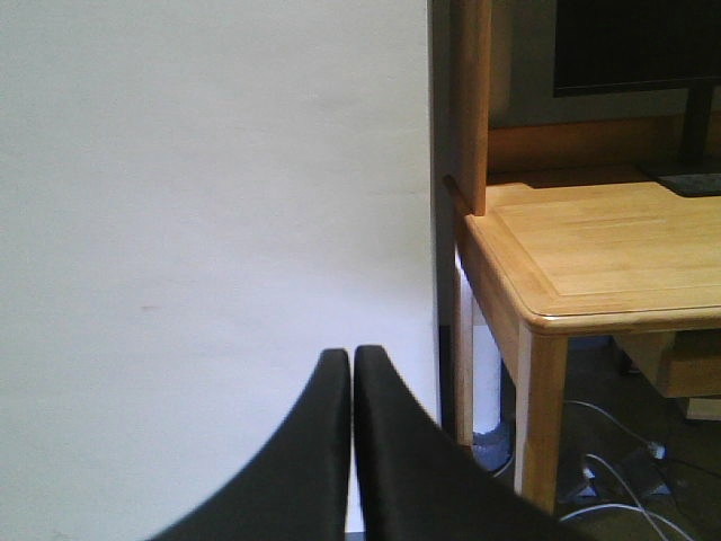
[INFO] estimated depth of the point at [141, 20]: 0.715 meters
[INFO] straight-line distance the point at [225, 133] to the point at [372, 113]: 0.202 meters
[INFO] the point at [225, 133] depth: 0.769 meters
[INFO] depth to the point at [372, 113]: 0.760 meters
[INFO] foreground pick, the point at [459, 418] vs the point at [521, 170]: the point at [521, 170]
[INFO] 3D dist the point at [288, 227] to the point at [521, 170]: 0.445 meters
